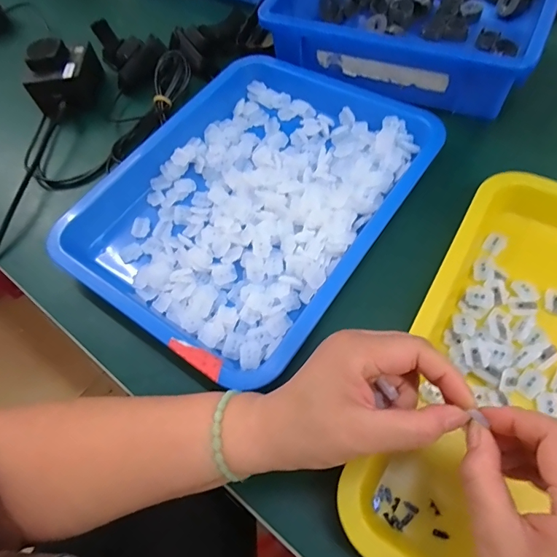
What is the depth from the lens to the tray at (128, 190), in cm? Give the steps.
Edge pixels: (382, 95), (184, 361)
Actual size parallel to the image plane ≈ 33.2 cm
Size in pixels = √((382 - 184)² + (361 - 95)²) = 332 px
Focal length ≈ 420 px
Distance = focal length · actual size / size in pixels = 420 · 33.2 / 332 = 42.0 cm
